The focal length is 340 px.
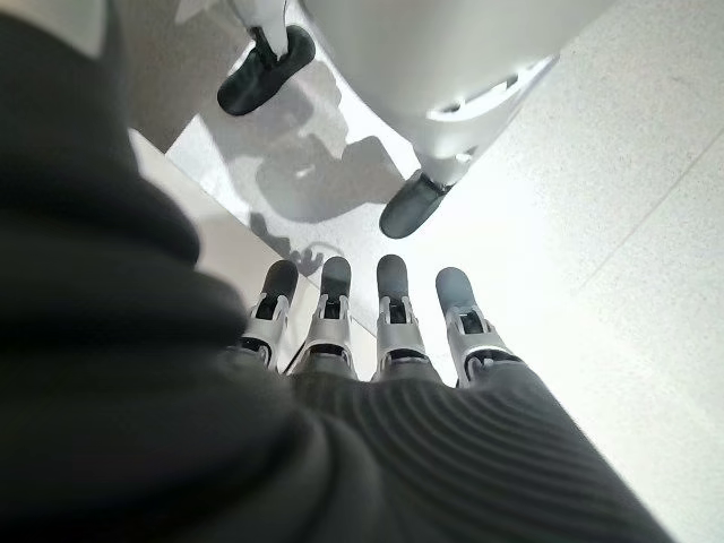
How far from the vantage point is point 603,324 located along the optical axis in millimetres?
486

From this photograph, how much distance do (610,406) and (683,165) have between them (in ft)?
1.172

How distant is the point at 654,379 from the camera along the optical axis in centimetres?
48.2

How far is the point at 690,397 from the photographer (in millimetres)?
477

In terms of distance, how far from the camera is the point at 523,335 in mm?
500

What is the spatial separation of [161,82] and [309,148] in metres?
0.264

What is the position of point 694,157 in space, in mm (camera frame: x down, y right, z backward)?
(-159, 500, -453)

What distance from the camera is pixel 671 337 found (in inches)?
18.72

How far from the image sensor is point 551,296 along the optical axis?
19.35 inches

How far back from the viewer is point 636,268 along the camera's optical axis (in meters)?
0.475

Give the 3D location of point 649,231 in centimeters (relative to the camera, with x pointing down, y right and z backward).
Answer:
(-5.8, 44.6, -46.9)

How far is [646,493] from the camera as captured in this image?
493 mm

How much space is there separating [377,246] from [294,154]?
0.191 meters

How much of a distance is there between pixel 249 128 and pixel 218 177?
90 mm

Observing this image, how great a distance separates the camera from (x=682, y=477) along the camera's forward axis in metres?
0.484

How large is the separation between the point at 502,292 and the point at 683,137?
322mm

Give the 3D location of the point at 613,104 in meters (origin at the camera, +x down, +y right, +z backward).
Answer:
(-0.234, 0.390, -0.463)

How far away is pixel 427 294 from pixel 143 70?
1.885ft
